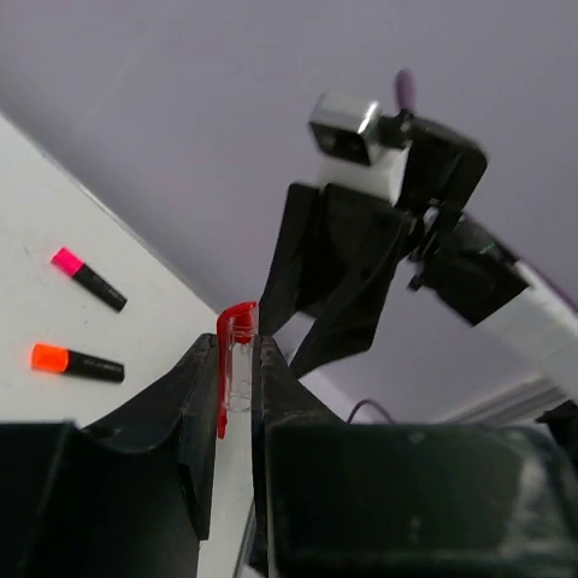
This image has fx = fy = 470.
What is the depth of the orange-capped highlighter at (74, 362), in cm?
51.5
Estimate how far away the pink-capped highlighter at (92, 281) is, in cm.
58.3
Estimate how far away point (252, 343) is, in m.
0.145
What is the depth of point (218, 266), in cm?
78.6
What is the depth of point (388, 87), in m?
0.598
